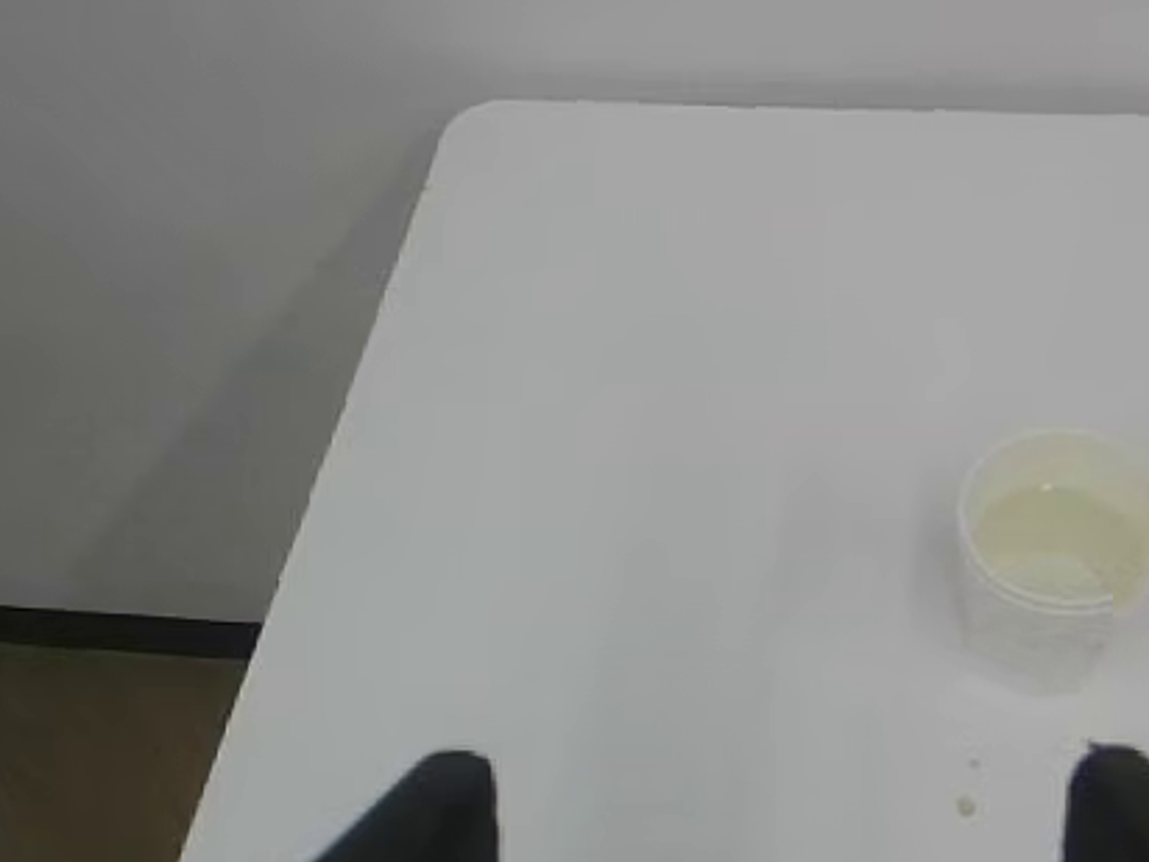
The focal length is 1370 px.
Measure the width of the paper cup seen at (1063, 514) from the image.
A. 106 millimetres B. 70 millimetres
B
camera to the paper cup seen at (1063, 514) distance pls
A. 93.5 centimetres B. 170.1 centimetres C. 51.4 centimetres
C
